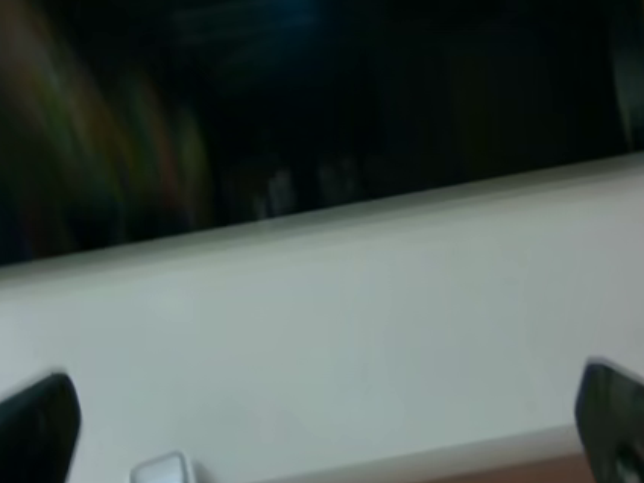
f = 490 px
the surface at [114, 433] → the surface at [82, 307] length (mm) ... 193
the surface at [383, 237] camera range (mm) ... 697
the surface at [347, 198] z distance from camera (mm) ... 688
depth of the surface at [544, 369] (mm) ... 728
